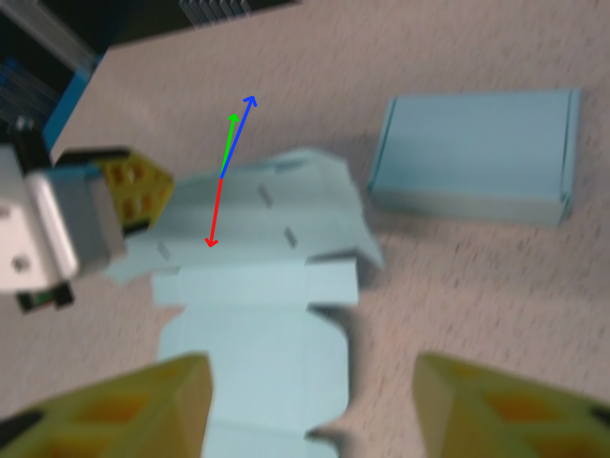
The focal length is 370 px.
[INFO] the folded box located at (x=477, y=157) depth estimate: 0.301 meters
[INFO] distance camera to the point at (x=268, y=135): 0.469 meters
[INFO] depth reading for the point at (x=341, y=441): 0.293 meters
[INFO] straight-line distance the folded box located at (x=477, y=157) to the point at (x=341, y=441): 0.251 meters
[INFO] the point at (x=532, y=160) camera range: 0.282 meters
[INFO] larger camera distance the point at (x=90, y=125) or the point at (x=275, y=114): the point at (x=90, y=125)
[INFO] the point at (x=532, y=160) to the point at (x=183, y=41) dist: 0.609 meters
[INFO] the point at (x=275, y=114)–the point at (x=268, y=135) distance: 0.033 meters
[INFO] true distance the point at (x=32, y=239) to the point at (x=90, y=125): 0.637 meters
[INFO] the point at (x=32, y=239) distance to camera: 0.129 meters
